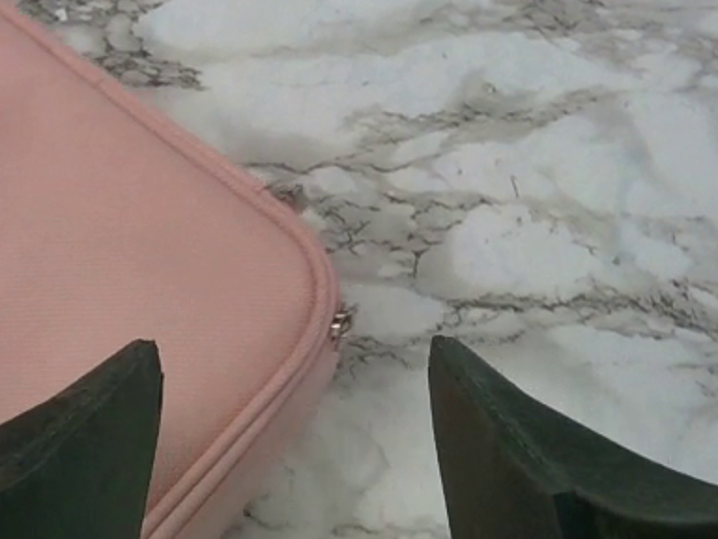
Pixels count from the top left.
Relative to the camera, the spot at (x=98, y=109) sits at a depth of 9.9in.
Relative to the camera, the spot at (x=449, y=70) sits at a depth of 14.3in.
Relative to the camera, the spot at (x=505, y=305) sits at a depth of 13.0in.
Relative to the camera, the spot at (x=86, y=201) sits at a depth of 9.5in.
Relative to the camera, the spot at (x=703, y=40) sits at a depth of 14.4in.
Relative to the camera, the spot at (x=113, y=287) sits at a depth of 9.1in.
